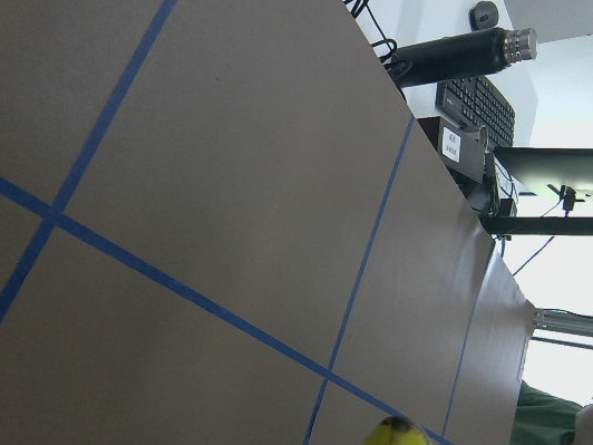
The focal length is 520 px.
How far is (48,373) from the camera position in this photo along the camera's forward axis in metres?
0.361

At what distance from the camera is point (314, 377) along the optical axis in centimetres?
61.1

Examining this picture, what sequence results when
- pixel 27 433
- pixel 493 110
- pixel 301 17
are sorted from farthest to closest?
pixel 493 110, pixel 301 17, pixel 27 433

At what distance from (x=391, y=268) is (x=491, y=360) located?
48.4 cm

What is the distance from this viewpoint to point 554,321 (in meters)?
1.284

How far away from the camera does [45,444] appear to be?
0.361 metres

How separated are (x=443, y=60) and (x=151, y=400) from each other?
70.9cm

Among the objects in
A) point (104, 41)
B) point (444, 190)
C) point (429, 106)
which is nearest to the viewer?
point (104, 41)

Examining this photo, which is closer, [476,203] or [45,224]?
[45,224]

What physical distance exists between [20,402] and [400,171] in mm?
565

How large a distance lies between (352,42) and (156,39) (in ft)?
0.978

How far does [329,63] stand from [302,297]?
0.900 ft

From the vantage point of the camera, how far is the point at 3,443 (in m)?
0.338

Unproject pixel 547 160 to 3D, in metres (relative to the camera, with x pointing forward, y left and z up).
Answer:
(0.933, -0.443, 0.110)

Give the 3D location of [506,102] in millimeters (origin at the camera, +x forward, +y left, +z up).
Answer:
(1377, -546, 313)

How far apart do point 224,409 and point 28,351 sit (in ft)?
0.691

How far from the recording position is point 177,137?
1.455ft

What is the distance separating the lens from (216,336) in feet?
1.596

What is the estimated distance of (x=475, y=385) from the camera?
3.356ft

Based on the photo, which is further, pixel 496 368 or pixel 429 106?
pixel 496 368

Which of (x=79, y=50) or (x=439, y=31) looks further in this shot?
(x=439, y=31)

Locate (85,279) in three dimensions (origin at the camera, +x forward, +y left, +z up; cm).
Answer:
(38.1, 15.8, -4.3)

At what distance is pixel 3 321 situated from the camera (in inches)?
13.25
